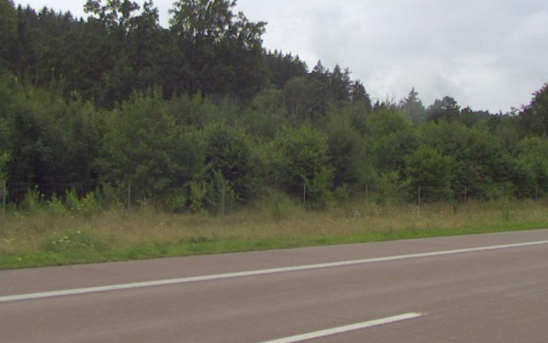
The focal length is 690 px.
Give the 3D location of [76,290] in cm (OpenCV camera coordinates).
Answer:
(-273, 158, 925)

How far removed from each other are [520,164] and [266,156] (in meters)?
25.3

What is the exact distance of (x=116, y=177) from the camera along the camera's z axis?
108 feet

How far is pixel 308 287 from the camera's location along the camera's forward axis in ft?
32.7

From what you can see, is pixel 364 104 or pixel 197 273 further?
pixel 364 104

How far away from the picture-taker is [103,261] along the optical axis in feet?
42.0

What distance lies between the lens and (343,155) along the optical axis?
137ft

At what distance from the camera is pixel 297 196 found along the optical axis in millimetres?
39406

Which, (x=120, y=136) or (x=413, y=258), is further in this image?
(x=120, y=136)

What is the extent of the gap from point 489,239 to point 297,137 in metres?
21.5

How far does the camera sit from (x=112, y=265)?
12066mm

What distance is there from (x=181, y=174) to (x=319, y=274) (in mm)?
24070

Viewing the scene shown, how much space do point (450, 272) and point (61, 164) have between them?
25.8 meters

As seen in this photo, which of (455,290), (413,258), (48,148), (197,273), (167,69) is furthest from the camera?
(167,69)

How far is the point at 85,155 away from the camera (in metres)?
34.6

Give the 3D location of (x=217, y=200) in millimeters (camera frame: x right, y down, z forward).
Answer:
(-3005, 1467, 35786)

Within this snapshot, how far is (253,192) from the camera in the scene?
36.4m

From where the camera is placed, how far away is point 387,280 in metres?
10.8

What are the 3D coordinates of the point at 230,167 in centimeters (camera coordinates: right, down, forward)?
(-230, -22, 3531)

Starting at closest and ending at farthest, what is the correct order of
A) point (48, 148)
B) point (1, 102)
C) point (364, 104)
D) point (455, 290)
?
point (455, 290), point (48, 148), point (1, 102), point (364, 104)

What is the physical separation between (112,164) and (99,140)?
1.86m

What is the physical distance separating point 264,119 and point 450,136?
13388 millimetres
